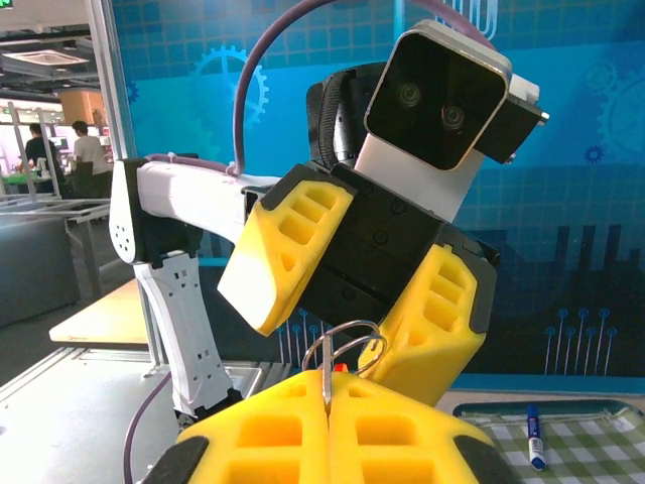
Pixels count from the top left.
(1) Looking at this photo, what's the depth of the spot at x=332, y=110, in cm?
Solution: 23.7
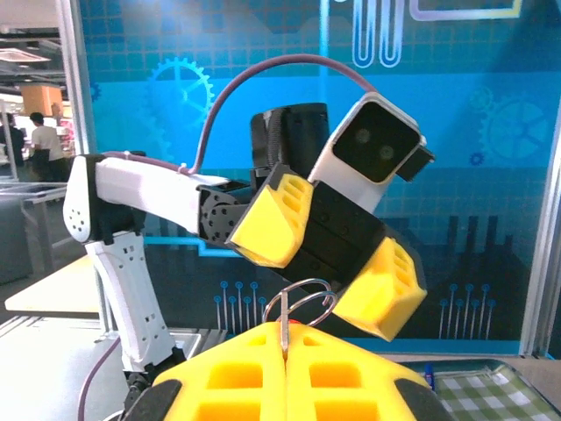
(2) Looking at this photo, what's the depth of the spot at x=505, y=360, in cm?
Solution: 72.6
